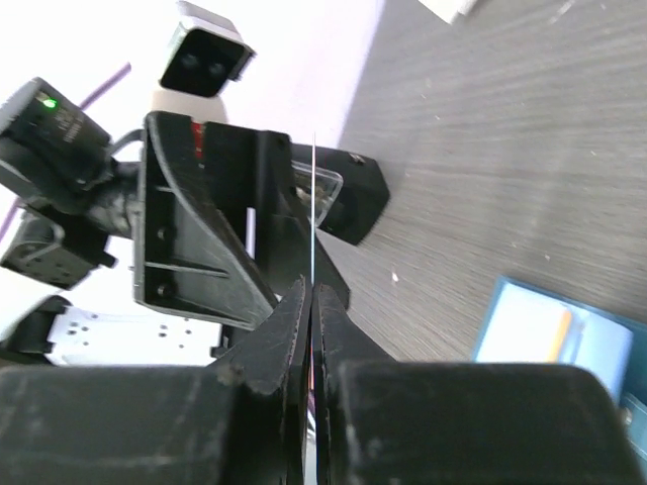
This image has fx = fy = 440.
What's the as-the-crow-flies distance from pixel <178, 296> to pixel <11, 444>?
a. 20.7 cm
b. 33.3 cm
a.
What's the as-the-crow-flies distance from pixel <563, 91> to pixel <80, 397>?
a. 83.4 cm
b. 176.7 cm
c. 39.4 cm
c.
What's the as-the-crow-flies distance from pixel <34, 391> to pixel <435, 104>?
a. 86.6 cm
b. 53.0 cm
c. 141.5 cm
b.
